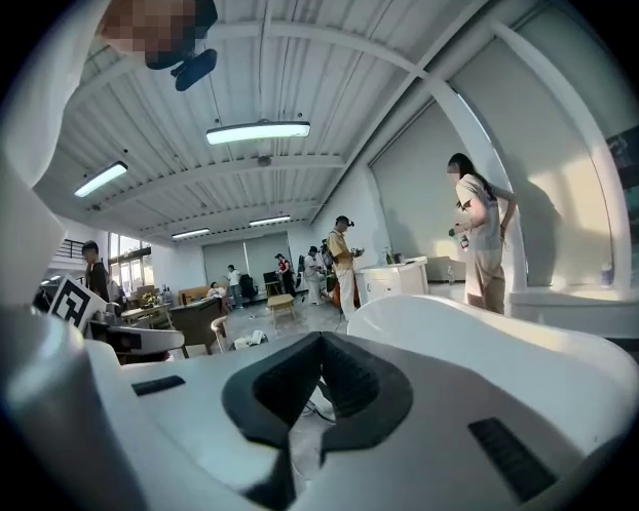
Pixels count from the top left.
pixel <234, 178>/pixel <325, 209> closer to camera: pixel <234, 178>
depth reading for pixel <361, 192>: 2.73 metres
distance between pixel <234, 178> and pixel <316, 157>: 1.64 metres
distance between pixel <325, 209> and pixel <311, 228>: 0.75 metres
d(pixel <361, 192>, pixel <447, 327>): 2.60 metres
